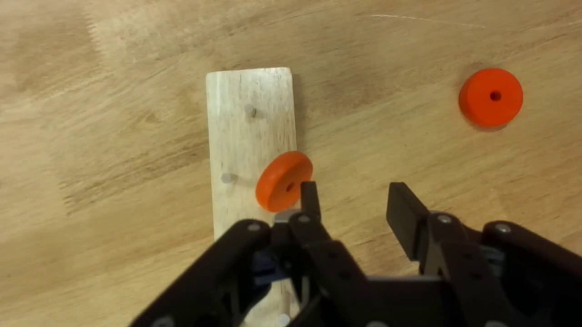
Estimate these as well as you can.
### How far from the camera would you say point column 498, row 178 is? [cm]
21.9

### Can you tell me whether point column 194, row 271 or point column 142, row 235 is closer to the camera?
point column 194, row 271

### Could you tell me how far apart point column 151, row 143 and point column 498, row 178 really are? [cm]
22.8

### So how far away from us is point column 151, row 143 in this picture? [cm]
21.7

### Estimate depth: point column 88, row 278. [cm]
21.2

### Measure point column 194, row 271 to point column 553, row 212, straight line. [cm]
23.3

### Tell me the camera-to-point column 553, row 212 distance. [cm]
21.8

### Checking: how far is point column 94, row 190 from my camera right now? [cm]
21.5

